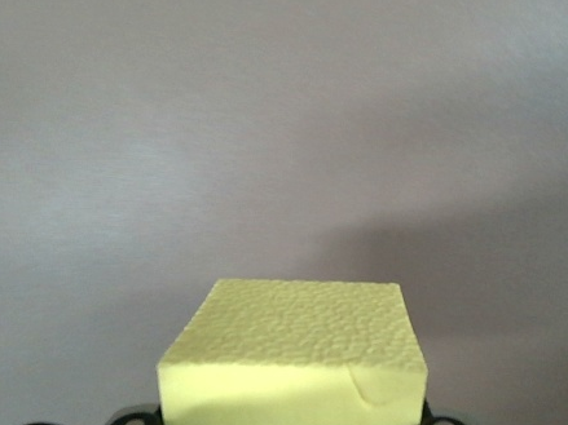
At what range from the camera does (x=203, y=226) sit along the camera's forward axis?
262mm

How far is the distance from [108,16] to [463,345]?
0.246 metres

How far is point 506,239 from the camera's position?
0.248m

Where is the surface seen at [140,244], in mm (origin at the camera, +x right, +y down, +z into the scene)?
(-73, 17, 266)

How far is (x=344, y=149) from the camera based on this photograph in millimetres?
250

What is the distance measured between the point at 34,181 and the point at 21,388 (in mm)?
112

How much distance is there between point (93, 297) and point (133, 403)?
0.062 meters

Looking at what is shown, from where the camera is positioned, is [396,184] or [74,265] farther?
[74,265]

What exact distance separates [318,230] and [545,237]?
0.384ft

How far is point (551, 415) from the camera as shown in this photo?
258 mm

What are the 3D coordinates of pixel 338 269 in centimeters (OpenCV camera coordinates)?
(2.8, 2.9, 25.8)

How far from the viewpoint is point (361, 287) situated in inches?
5.87

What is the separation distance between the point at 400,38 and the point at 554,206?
116mm

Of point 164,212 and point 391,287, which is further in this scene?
point 164,212

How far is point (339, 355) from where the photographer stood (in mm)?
109

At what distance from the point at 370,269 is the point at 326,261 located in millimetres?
23

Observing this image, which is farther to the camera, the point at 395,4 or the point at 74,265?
the point at 74,265

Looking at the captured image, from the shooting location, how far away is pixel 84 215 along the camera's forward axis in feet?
0.876

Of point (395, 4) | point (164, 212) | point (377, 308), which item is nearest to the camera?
point (377, 308)

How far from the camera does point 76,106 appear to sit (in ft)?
0.854

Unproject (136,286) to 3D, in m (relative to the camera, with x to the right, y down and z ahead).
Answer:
(-0.076, 0.038, 0.269)

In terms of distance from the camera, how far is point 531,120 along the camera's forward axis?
24.0 cm

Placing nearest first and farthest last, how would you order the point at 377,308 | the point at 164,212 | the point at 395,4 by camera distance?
the point at 377,308 → the point at 395,4 → the point at 164,212
